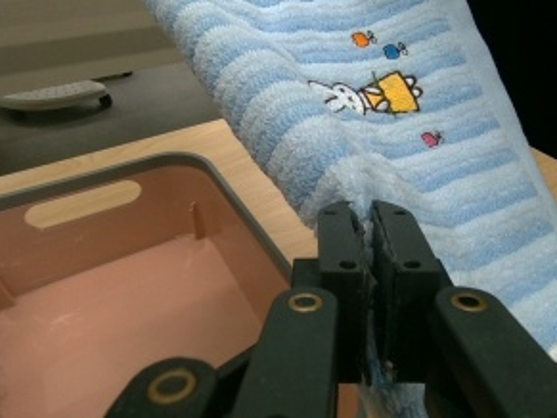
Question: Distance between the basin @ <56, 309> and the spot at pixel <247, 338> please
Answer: 15.4 centimeters

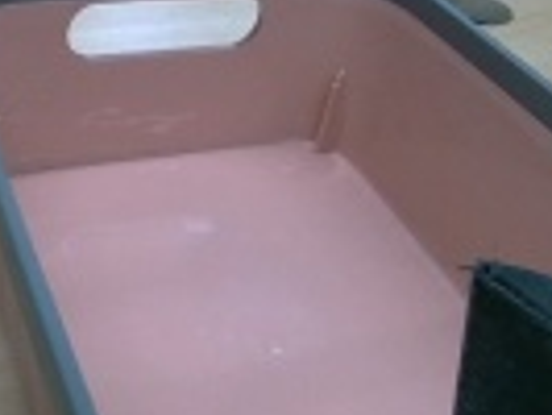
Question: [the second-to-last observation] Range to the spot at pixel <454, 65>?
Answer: 19.2 centimeters

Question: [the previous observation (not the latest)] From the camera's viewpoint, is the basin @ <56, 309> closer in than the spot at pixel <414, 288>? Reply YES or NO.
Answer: NO

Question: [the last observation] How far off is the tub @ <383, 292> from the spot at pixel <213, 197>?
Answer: 8.2 centimeters

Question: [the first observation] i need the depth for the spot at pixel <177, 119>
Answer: 178.4 centimeters

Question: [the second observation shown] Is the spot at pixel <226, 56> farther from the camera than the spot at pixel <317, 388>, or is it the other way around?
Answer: The spot at pixel <226, 56>

